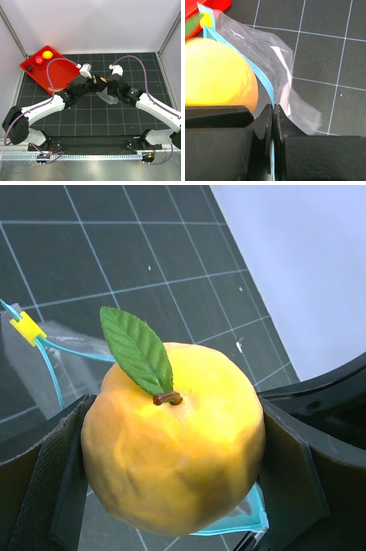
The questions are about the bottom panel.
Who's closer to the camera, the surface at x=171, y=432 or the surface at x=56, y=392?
surface at x=171, y=432
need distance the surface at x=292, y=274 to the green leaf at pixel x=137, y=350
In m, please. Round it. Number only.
0.60
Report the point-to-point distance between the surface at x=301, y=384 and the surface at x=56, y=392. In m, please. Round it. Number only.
0.26
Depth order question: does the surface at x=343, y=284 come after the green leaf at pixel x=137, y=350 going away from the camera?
Yes.
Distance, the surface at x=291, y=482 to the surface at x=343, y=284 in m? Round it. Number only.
0.57
